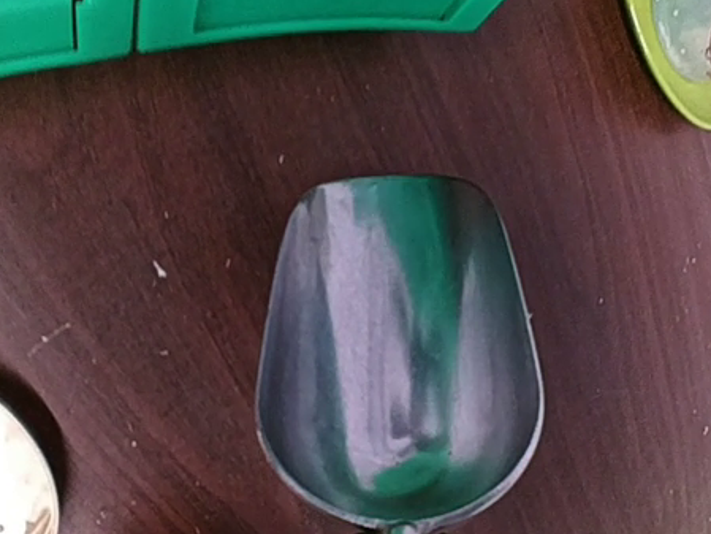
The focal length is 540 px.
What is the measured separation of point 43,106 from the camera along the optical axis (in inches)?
5.81

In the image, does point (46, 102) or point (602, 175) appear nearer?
point (46, 102)

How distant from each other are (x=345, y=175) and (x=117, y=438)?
0.12 metres

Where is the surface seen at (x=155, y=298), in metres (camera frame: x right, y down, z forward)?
(-0.066, 0.010, 0.169)

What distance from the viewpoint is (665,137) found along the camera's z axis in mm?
278

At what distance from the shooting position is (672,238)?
0.28 metres

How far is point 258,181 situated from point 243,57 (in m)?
0.04

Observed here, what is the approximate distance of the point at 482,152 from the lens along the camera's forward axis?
219 millimetres

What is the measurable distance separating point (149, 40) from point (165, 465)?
0.14 metres

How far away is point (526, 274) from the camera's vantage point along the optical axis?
234mm

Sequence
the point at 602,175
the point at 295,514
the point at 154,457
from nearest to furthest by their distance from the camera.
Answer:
1. the point at 154,457
2. the point at 295,514
3. the point at 602,175

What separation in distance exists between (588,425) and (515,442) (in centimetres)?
19.4

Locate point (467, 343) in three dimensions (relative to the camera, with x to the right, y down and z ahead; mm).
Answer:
(25, 17, 117)

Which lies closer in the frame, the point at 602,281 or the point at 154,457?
the point at 154,457

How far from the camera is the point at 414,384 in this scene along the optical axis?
0.11 meters

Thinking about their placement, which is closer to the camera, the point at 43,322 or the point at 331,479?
the point at 331,479

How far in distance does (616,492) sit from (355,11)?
0.30m

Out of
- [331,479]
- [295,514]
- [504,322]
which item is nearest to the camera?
[331,479]

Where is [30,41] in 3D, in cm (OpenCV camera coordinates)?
(-8.4, -5.7, 11.3)

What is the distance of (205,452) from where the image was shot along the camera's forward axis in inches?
7.01

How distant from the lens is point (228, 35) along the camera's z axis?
5.65 inches

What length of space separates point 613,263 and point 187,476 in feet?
0.75

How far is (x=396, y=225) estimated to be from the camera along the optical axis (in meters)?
0.14
